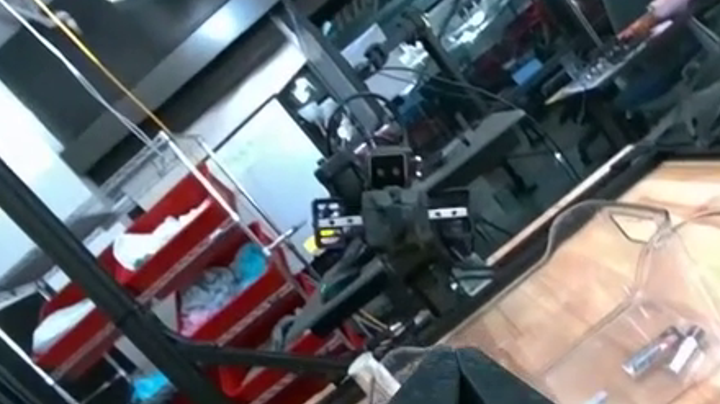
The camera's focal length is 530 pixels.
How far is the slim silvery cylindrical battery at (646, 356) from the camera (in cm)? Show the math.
Physical size ≈ 5.2 cm
Opposite edges: (626, 373), (677, 332)
Apparent size = √((677 − 626)² + (373 − 332)²) = 65 px
Distance from the camera = focal length × physical size / apparent size = 530 × 5.2 / 65 = 42.4 cm
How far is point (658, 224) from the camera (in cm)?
59.1
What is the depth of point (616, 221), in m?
0.685
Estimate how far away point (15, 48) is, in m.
2.809
